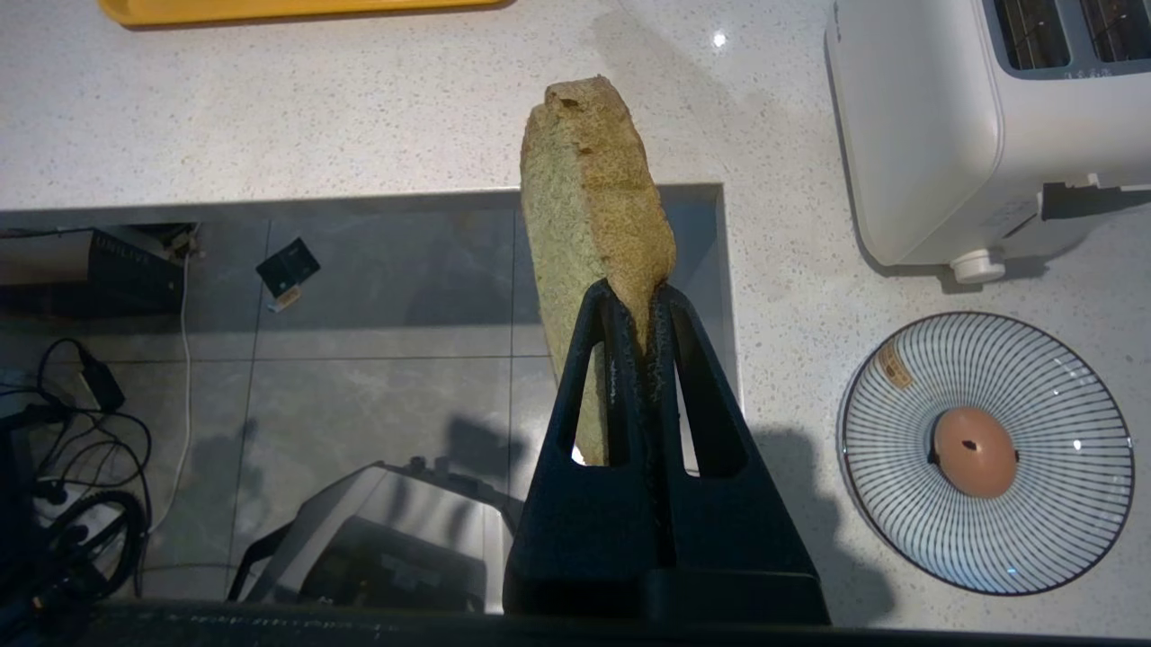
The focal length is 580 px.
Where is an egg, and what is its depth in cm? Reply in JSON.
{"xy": [974, 450], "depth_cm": 35.9}
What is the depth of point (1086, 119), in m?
0.281
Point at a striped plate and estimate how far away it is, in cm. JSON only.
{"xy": [1062, 503], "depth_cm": 38.0}
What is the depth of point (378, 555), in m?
0.964
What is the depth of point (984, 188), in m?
0.301
